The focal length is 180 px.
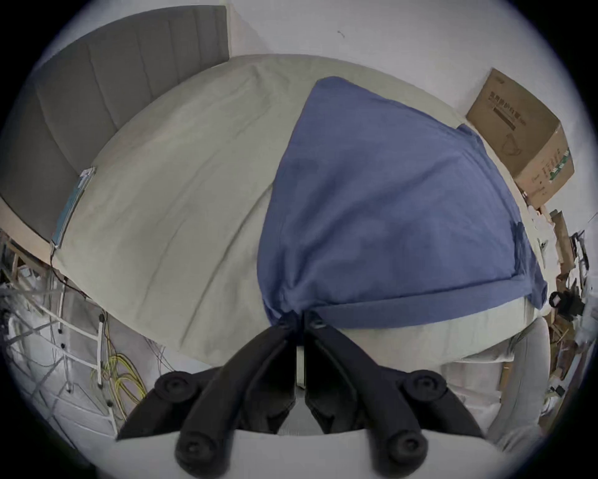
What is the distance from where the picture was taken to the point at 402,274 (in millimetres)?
141

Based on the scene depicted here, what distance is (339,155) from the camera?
18.9 cm

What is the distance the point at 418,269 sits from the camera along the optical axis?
0.472 feet

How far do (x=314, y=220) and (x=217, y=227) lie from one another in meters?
0.084

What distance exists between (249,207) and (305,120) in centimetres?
17.0

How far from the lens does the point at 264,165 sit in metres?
0.176

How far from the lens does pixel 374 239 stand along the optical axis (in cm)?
15.1

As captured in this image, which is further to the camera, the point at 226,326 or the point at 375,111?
the point at 375,111

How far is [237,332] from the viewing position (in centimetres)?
11.6

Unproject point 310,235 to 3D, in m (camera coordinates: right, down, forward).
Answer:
(0.009, -0.004, 0.146)

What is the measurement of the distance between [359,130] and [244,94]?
0.235 m

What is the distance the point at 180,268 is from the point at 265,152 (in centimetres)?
15.1

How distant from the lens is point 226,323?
0.117 m

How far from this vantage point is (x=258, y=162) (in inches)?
6.99

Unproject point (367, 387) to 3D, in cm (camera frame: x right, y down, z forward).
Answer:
(2.3, 5.0, 4.4)

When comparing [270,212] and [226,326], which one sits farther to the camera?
[270,212]

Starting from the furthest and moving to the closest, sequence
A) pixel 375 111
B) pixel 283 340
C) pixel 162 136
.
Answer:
pixel 375 111
pixel 162 136
pixel 283 340

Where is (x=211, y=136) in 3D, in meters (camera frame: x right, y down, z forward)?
(-0.119, -0.141, 0.196)

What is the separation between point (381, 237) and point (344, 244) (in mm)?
38

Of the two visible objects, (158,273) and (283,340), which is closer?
(283,340)

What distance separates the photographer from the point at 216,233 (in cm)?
13.9

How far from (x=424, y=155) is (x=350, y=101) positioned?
17.5cm

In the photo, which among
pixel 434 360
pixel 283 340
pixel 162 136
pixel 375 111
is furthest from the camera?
pixel 375 111
